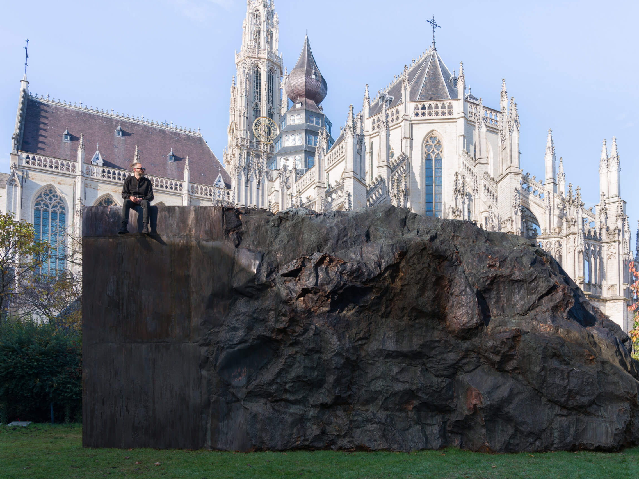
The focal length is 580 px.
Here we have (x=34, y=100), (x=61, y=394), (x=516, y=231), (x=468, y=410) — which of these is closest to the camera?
(x=468, y=410)

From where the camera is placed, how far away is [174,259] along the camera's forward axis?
34.7 feet

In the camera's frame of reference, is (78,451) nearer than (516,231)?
Yes

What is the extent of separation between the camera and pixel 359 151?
36.8 meters

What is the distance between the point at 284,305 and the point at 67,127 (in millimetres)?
52187

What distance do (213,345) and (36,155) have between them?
1841 inches

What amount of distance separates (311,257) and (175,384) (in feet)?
10.6

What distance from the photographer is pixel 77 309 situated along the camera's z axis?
28.3 meters

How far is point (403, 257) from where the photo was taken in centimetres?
1023

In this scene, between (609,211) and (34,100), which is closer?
(609,211)

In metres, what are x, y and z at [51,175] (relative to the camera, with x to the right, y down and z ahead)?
(-22.89, -5.49, 50.17)

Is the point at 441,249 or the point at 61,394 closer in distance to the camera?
the point at 441,249

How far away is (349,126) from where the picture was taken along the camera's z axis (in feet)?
122

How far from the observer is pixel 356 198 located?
36044 mm

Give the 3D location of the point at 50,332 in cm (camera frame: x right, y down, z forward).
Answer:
(-787, 273, 1722)

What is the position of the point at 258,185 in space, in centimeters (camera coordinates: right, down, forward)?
(-496, -441, 4756)

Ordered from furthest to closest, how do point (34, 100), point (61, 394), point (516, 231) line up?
point (34, 100), point (516, 231), point (61, 394)

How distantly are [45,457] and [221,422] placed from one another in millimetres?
2915

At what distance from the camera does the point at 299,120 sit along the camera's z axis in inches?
2490

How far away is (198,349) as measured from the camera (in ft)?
33.5

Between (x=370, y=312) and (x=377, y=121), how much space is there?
120ft

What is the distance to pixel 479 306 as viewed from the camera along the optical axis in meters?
10.0

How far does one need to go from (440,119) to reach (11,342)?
34312 millimetres
